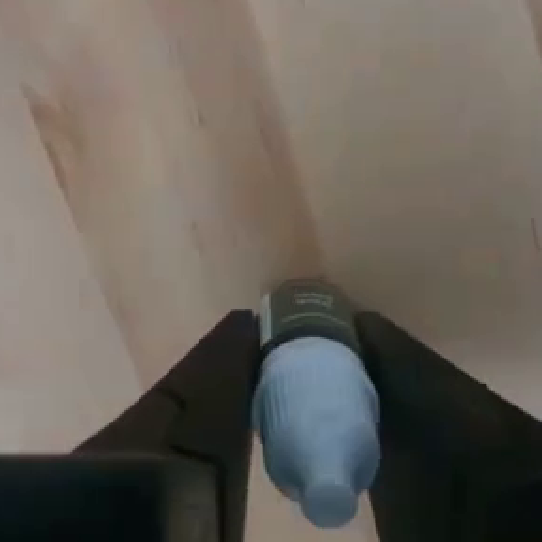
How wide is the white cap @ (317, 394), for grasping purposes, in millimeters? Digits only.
15
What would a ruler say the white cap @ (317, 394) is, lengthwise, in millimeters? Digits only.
24
